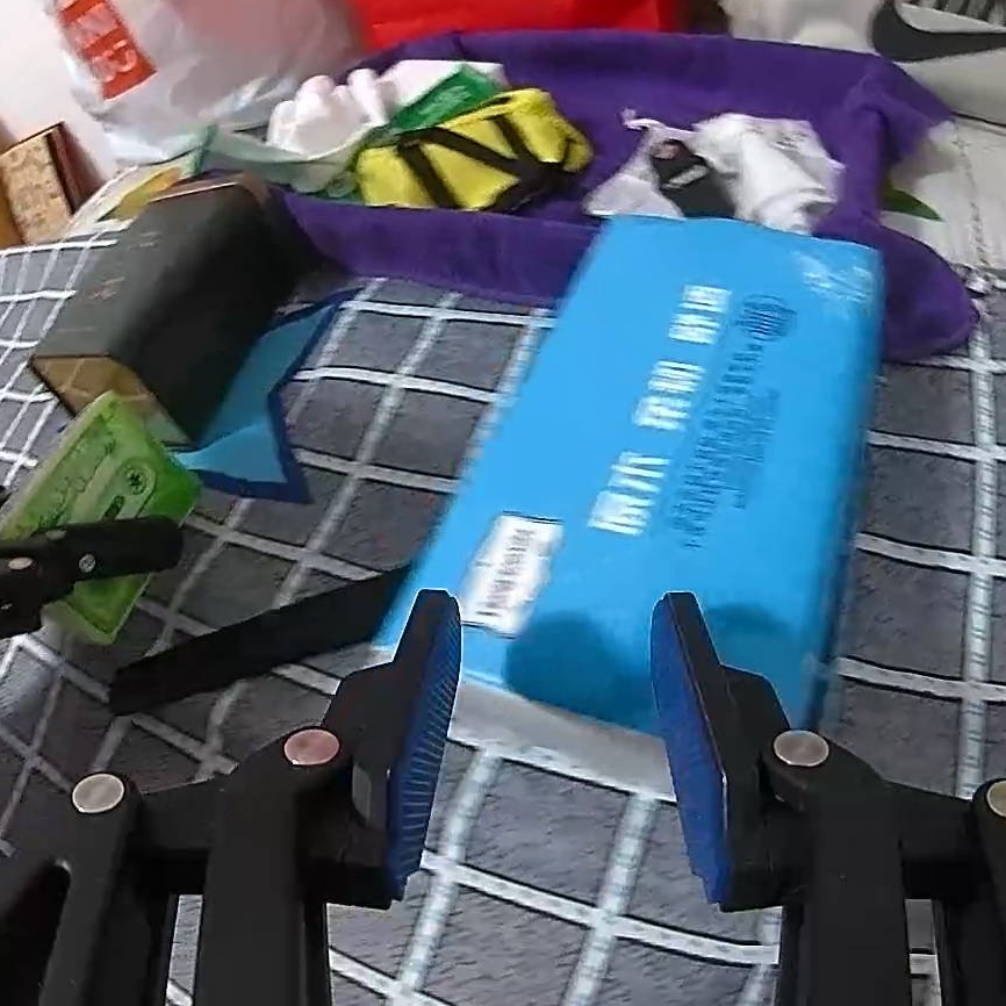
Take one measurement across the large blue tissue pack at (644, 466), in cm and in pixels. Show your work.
Real size ≈ 8.9 cm
Edges: (490, 435), (856, 509)
Apparent size = √((856 - 490)² + (509 - 435)²) = 373 px
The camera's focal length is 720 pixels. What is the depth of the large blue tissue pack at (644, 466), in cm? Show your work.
Distance from the camera = focal length · real size / apparent size = 720 · 8.9 / 373 = 17.2 cm
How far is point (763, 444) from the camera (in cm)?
15.4
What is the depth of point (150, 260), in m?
0.270
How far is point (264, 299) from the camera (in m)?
0.316
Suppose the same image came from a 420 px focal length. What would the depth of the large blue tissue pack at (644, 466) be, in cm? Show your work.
Distance from the camera = focal length · real size / apparent size = 420 · 8.9 / 373 = 10.0 cm
